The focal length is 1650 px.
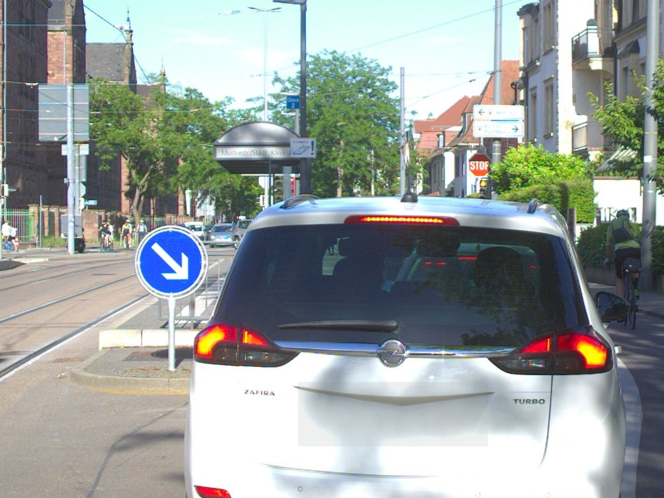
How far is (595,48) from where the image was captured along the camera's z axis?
6529cm

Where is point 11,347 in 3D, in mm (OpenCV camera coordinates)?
(-3819, 1165, 19807)

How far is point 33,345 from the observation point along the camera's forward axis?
66.3 feet

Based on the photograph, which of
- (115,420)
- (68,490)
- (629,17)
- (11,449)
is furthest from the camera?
(629,17)

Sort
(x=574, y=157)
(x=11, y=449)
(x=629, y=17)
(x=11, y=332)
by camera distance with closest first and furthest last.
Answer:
(x=11, y=449) → (x=11, y=332) → (x=574, y=157) → (x=629, y=17)

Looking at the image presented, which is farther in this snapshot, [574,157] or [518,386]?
[574,157]

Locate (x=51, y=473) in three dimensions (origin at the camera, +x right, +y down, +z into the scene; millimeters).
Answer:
(-1696, 1351, 10066)

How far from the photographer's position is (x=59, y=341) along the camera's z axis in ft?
68.8

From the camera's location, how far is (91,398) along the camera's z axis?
14335mm

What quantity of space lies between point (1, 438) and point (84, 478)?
1.94 meters

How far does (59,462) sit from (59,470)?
1.68 ft

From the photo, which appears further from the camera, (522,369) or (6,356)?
(6,356)

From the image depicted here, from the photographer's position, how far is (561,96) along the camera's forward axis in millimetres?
69993

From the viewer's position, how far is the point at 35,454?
10871 mm

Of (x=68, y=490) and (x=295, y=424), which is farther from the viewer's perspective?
(x=68, y=490)

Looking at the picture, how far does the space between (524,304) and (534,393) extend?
343 mm

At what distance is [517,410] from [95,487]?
3.95m

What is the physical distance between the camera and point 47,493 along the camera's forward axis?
9321 millimetres

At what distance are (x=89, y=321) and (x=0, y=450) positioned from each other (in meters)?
13.9

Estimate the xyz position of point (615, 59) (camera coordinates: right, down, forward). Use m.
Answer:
(10.92, -7.27, 63.35)

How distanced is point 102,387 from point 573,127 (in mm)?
53677

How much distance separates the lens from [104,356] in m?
18.4

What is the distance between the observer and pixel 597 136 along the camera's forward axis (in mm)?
66570
